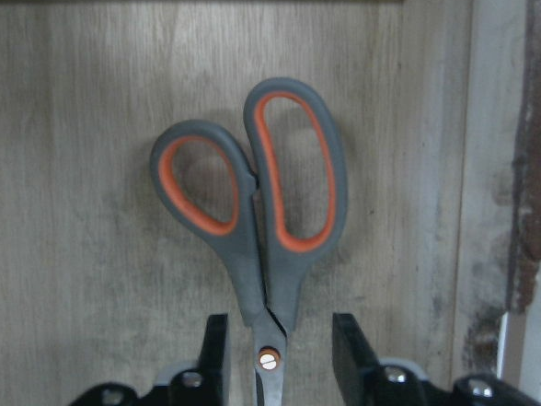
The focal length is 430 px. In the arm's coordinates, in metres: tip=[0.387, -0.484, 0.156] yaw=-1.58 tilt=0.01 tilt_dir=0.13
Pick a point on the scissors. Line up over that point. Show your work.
Scissors: pixel (268, 305)
Where the gripper would land: (275, 303)
Gap right in the image ≈ -0.004 m
Gap up in the image ≈ -0.001 m
Image right, in the arm's axes = (cos(yaw), sin(yaw)) = (cos(-1.58), sin(-1.58)) = (-0.009, -1.000)
Image up, in the arm's axes = (-sin(yaw), cos(yaw)) = (1.000, -0.009)
Move = gap right * image right + gap up * image up = -0.004 * (-0.009, -1.000) + (-0.001) * (1.000, -0.009) = (-0.001, 0.004) m
Target = tip + move = (0.387, -0.484) + (-0.001, 0.004) = (0.386, -0.480) m
Length of the move = sqrt((-0.001)^2 + 0.004^2) = 0.004 m
Lined up before moving (within 0.02 m)? 0.004 < 0.02, so yes
